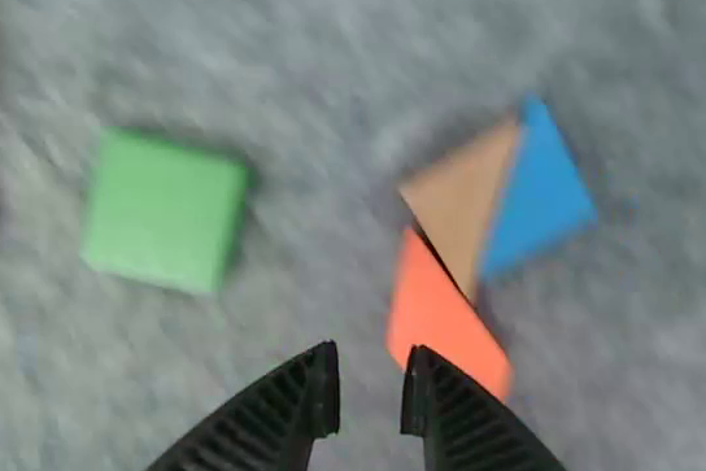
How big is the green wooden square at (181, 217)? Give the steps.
Actual size: about 3.7 cm
Edge pixels: (90, 194), (237, 231)
Size in the image = sqrt((237 - 90)^2 + (231 - 194)^2) = 152 px
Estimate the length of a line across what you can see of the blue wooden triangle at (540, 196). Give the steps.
Actual size: about 2.4 cm
Edge pixels: (507, 187), (595, 211)
Size in the image = sqrt((595 - 507)^2 + (211 - 187)^2) = 91 px
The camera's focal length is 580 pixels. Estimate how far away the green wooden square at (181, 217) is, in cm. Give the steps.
Distance from the camera = focal length * actual size / size in the image = 580 * 3.7 / 152 = 14.1 cm
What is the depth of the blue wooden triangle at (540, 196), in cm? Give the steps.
Distance from the camera = focal length * actual size / size in the image = 580 * 2.4 / 91 = 15.3 cm
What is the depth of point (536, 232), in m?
0.149
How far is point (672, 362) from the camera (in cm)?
17.1
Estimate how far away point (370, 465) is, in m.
0.179
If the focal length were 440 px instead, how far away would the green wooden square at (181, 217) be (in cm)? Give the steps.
Distance from the camera = focal length * actual size / size in the image = 440 * 3.7 / 152 = 10.7 cm
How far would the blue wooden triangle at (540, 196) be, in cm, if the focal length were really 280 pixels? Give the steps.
Distance from the camera = focal length * actual size / size in the image = 280 * 2.4 / 91 = 7.4 cm
